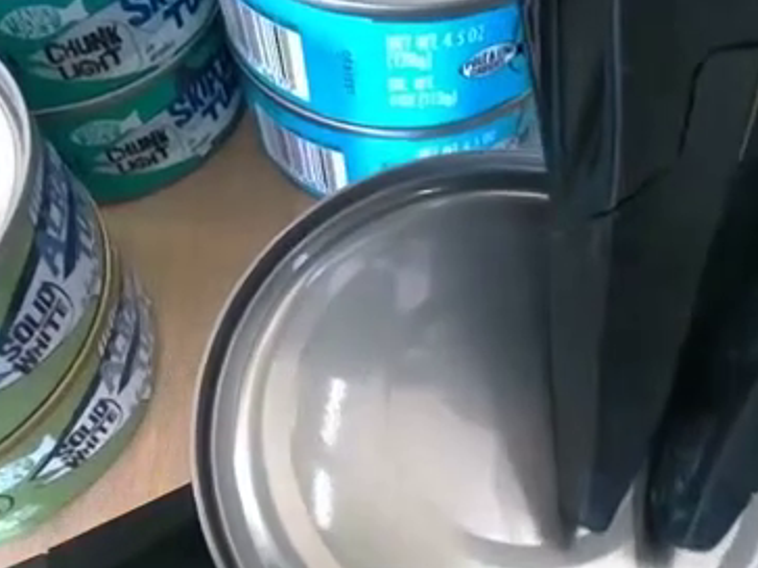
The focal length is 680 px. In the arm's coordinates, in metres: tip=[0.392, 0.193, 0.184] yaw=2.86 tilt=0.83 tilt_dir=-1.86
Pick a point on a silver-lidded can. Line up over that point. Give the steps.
Silver-lidded can: at (379, 477)
Spot straight below the gripper: (509, 497)
Error right in the picture ≈ -0.020 m
Error up in the picture ≈ 0.002 m
Picture right, in the arm's axes = (cos(yaw), sin(yaw)) = (cos(2.86), sin(2.86)) = (-0.961, 0.278)
Picture up, in the arm's axes = (-sin(yaw), cos(yaw)) = (-0.278, -0.961)
Move = error right × picture right + error up × picture up = -0.020 × (-0.961, 0.278) + 0.002 × (-0.278, -0.961) = (0.019, -0.007) m
Goal = tip + move = (0.392, 0.193) + (0.019, -0.007) = (0.411, 0.186) m
Distance to move = √(0.019² + (-0.007)²) = 0.02025 m
Lined up before the move (within 0.02 m)? 0.02025 ≥ 0.02, so no
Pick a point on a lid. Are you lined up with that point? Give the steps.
Lid: at (483, 560)
Spot straight below the gripper: (509, 497)
Error right in the picture ≈ -0.004 m
Error up in the picture ≈ -0.011 m
Picture right, in the arm's axes = (cos(yaw), sin(yaw)) = (cos(2.86), sin(2.86)) = (-0.961, 0.278)
Picture up, in the arm's axes = (-sin(yaw), cos(yaw)) = (-0.278, -0.961)
Move = error right × picture right + error up × picture up = -0.004 × (-0.961, 0.278) + (-0.011) × (-0.278, -0.961) = (0.007, 0.009) m
Goal = tip + move = (0.392, 0.193) + (0.007, 0.009) = (0.399, 0.202) m
Distance to move = √(0.007² + 0.009²) = 0.011 m
Lined up (within 0.02 m)? 0.011 < 0.02, so yes
